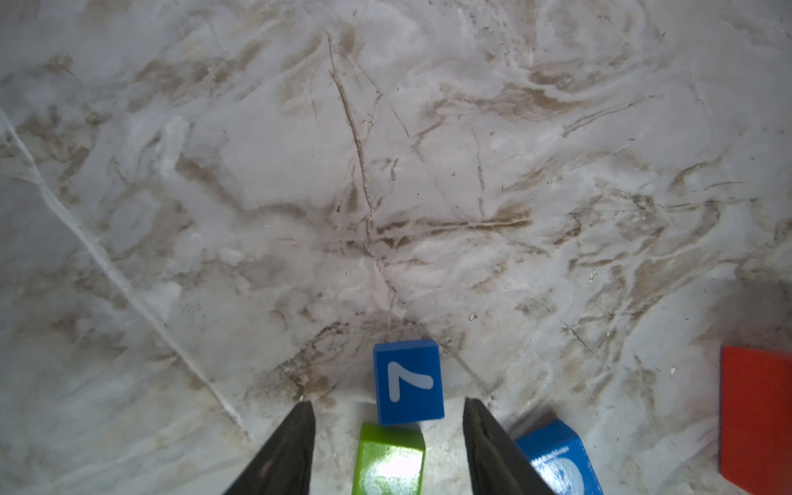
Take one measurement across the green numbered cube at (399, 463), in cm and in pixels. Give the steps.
Real size ≈ 3.0 cm
Edges: (357, 458), (423, 467)
Apparent size = sqrt((423 - 357)^2 + (467 - 458)^2) = 67 px
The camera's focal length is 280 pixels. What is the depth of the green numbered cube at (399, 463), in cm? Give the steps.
Distance = focal length * real size / apparent size = 280 * 3.0 / 67 = 12.5 cm
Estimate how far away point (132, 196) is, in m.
0.142
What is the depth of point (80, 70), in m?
0.146
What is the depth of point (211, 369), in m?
0.138
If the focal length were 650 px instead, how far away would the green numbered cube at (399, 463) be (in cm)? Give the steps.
Distance = focal length * real size / apparent size = 650 * 3.0 / 67 = 29.1 cm
